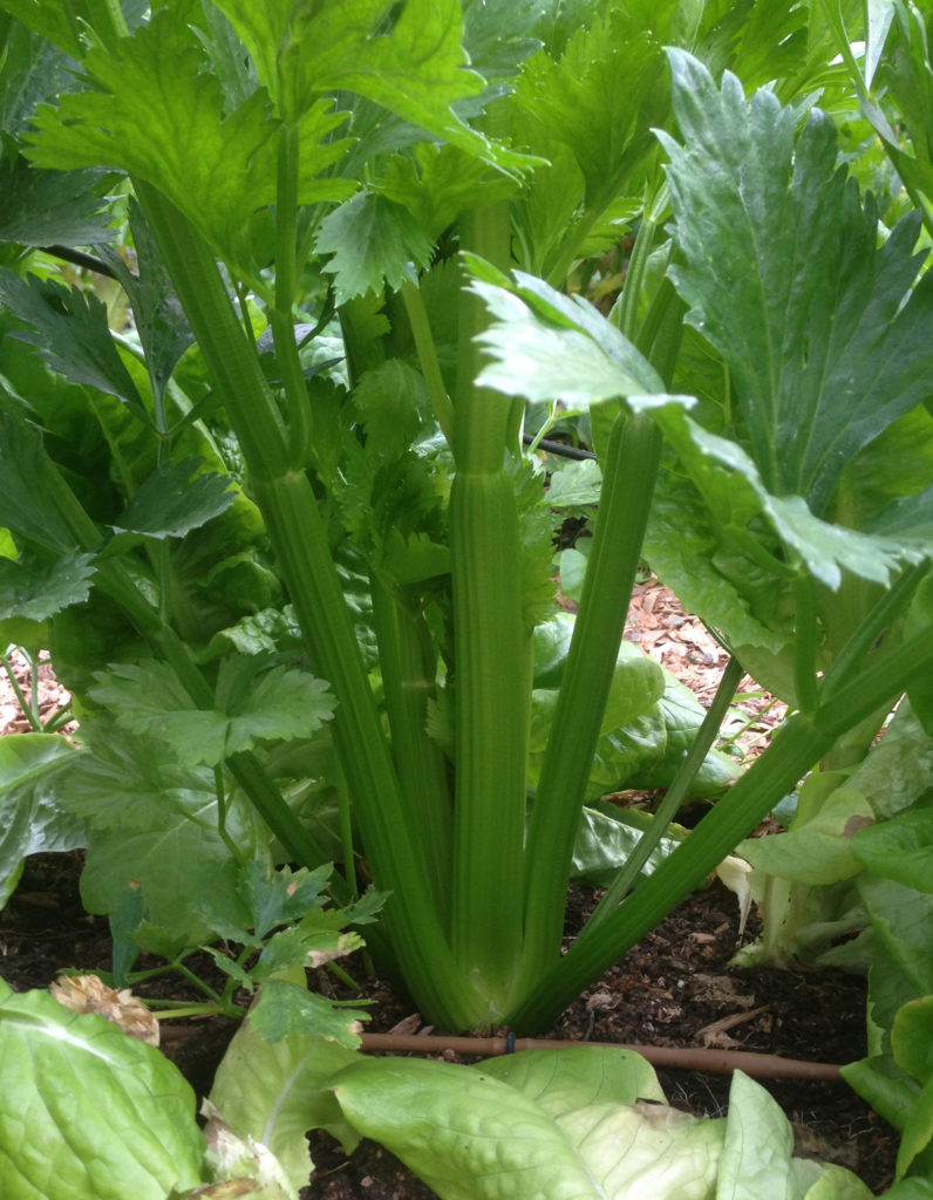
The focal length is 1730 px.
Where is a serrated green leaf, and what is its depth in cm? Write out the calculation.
Position in the image: (184, 134)
Endpoints: (63, 97), (347, 193)
Size in the image = √((347 − 63)² + (193 − 97)²) = 300 px
Physical size ≈ 10.1 cm
Distance = focal length × physical size ÷ size in the image = 1730 × 10.1 ÷ 300 = 58.2 cm
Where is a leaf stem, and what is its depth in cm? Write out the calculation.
Position in the image: (485, 659)
Endpoints: (479, 209), (491, 1018)
Size in the image = √((491 − 479)² + (1018 − 209)²) = 809 px
Physical size ≈ 33.7 cm
Distance = focal length × physical size ÷ size in the image = 1730 × 33.7 ÷ 809 = 72.1 cm
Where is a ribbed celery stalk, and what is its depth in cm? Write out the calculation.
Position in the image: (317, 614)
Endpoints: (137, 183), (455, 1022)
Size in the image = √((455 − 137)² + (1022 − 183)²) = 897 px
Physical size ≈ 36.0 cm
Distance = focal length × physical size ÷ size in the image = 1730 × 36.0 ÷ 897 = 69.4 cm
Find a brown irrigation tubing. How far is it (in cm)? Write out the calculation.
Position in the image: (654, 1055)
Endpoints: (362, 1037), (838, 1069)
Size in the image = √((838 − 362)² + (1069 − 1037)²) = 477 px
Physical size ≈ 19.8 cm
Distance = focal length × physical size ÷ size in the image = 1730 × 19.8 ÷ 477 = 71.8 cm
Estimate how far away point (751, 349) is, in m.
0.616
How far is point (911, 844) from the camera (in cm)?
67.4
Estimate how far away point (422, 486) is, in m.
0.727
